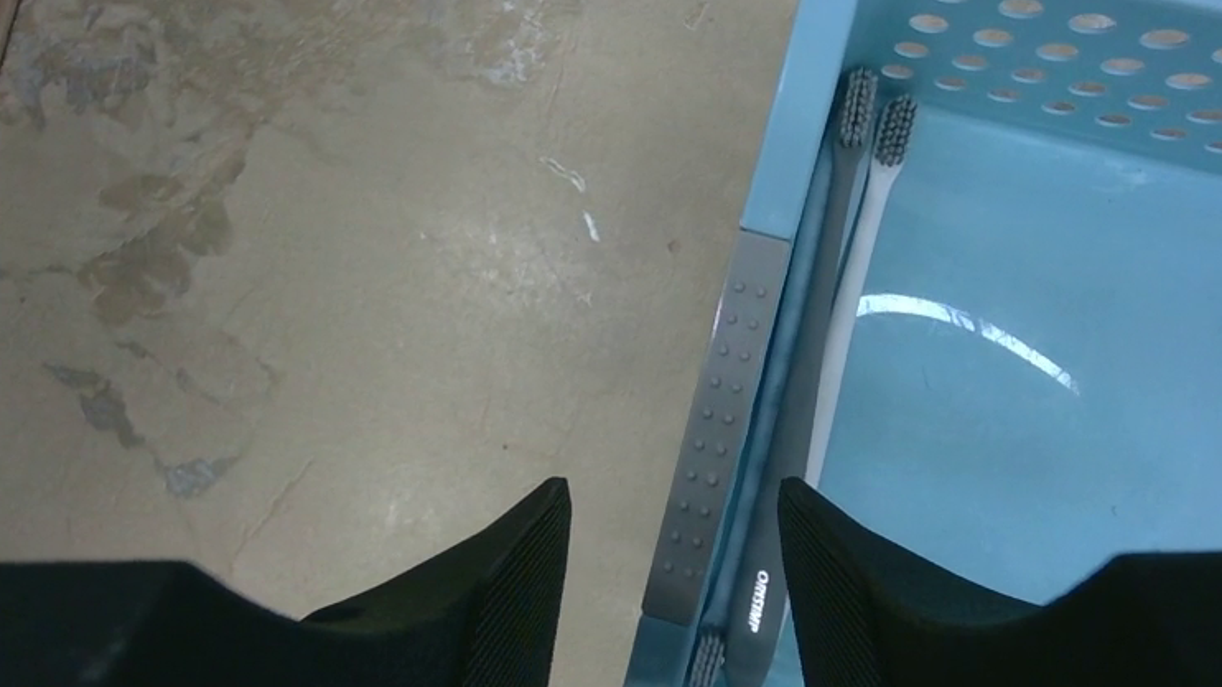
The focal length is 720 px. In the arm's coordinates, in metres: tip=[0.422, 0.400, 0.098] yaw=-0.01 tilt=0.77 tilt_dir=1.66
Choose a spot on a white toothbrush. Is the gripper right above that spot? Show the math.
White toothbrush: at (890, 154)
Spot straight below the gripper: (675, 488)
Error right in the picture ~ 0.058 m
Error up in the picture ~ 0.084 m
Picture right, in the arm's axes = (cos(yaw), sin(yaw)) = (cos(-0.01), sin(-0.01)) = (1.000, -0.010)
Picture up, in the arm's axes = (-sin(yaw), cos(yaw)) = (0.010, 1.000)
Move = error right * picture right + error up * picture up = 0.058 * (1.000, -0.010) + 0.084 * (0.010, 1.000) = (0.059, 0.083) m
New position = tip + move = (0.422, 0.400) + (0.059, 0.083) = (0.481, 0.483) m
Distance to move = sqrt(0.059**2 + 0.083**2) = 0.102 m
Lined up (within 0.02 m)? 0.102 >= 0.02, so no
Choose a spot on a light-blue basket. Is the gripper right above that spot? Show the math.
Light-blue basket: at (1107, 392)
Spot straight below the gripper: (675, 488)
Error right in the picture ~ 0.123 m
Error up in the picture ~ 0.012 m
Picture right, in the arm's axes = (cos(yaw), sin(yaw)) = (cos(-0.01), sin(-0.01)) = (1.000, -0.010)
Picture up, in the arm's axes = (-sin(yaw), cos(yaw)) = (0.010, 1.000)
Move = error right * picture right + error up * picture up = 0.123 * (1.000, -0.010) + 0.012 * (0.010, 1.000) = (0.123, 0.011) m
New position = tip + move = (0.422, 0.400) + (0.123, 0.011) = (0.545, 0.411) m
Distance to move = sqrt(0.123**2 + 0.011**2) = 0.123 m
Lined up (within 0.02 m)? 0.123 >= 0.02, so no
